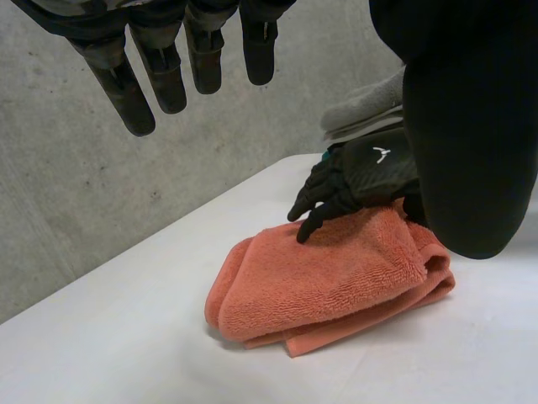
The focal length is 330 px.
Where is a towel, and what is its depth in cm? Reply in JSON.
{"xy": [336, 278], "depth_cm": 28.8}
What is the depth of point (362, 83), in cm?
132.4
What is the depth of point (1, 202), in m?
0.53
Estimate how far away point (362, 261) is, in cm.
28.3
